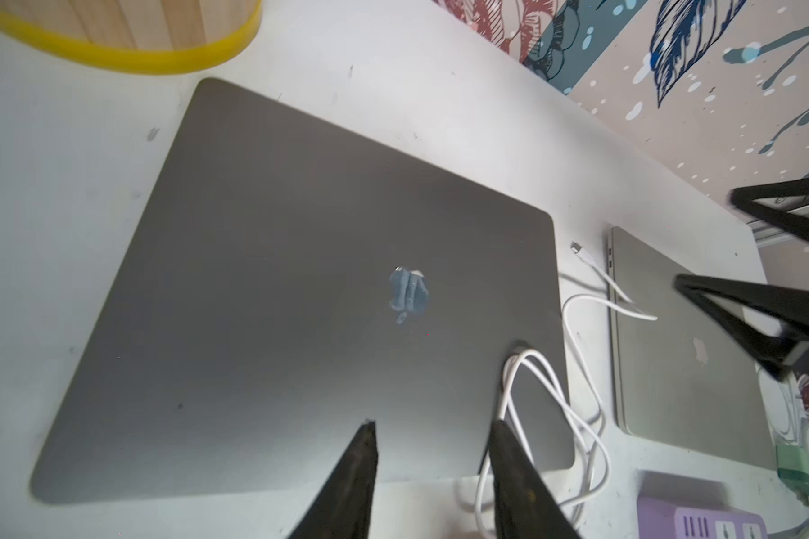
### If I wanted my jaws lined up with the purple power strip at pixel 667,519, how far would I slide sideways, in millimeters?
It comes to 197mm to the right.

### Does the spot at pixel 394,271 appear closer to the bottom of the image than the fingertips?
No.

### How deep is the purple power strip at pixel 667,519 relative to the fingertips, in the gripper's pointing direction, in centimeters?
7.1cm along the approach axis.

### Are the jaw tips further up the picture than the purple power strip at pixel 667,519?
Yes.

